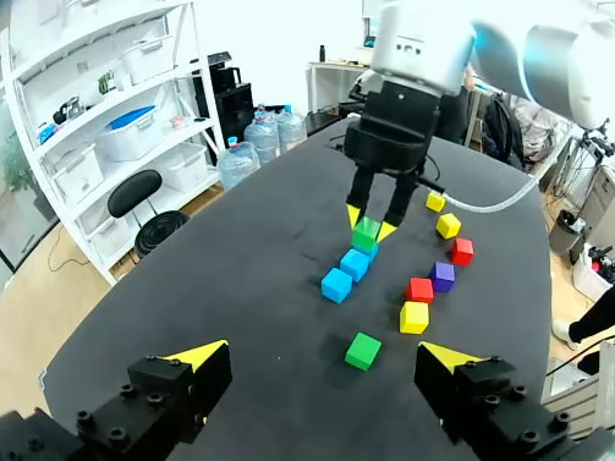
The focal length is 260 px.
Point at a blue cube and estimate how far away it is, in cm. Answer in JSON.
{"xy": [336, 285], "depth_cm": 32.9}
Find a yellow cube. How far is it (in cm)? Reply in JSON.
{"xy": [415, 313], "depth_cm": 29.7}
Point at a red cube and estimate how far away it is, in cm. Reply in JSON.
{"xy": [421, 287], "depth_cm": 32.2}
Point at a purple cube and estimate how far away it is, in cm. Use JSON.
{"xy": [441, 273], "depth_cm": 33.6}
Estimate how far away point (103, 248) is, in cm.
112.3
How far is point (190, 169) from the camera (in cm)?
148.4
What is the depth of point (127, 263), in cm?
131.2
